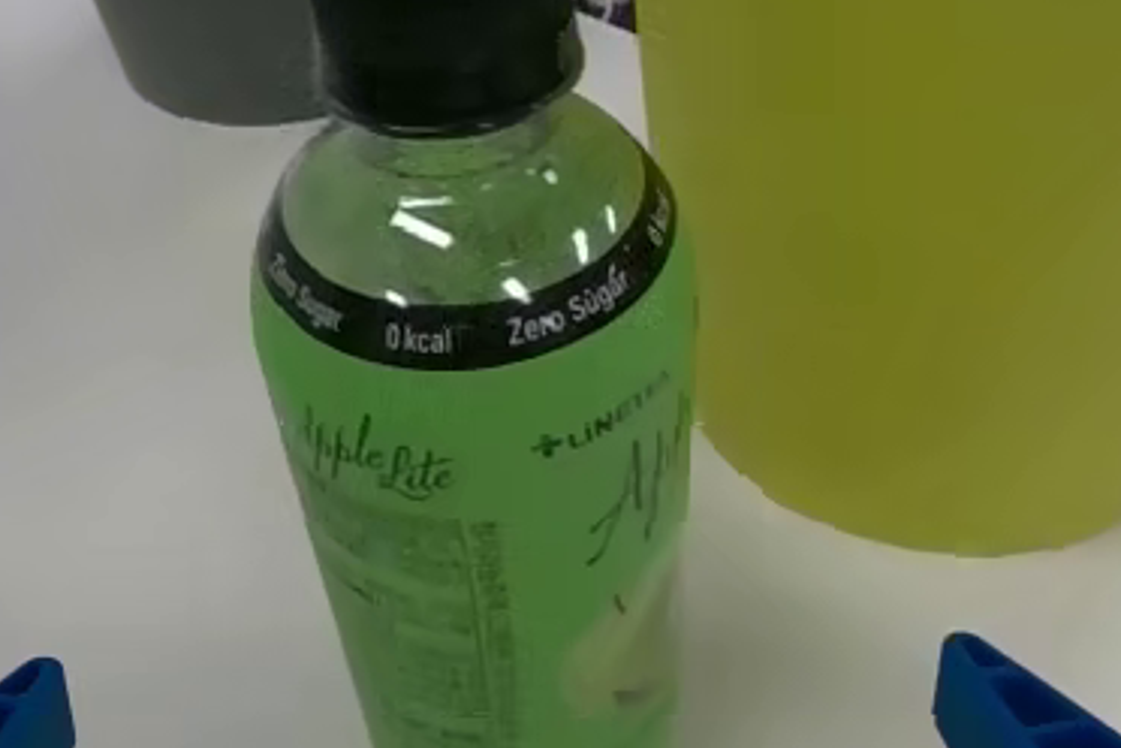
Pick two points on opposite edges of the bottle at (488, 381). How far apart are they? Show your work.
Physical size ≈ 5.7 cm
Edge pixels: (266, 381), (688, 381)
Size in the image = 688 − 266 = 422 px
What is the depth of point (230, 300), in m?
0.40
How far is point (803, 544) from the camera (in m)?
0.31
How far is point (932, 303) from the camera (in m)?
0.25
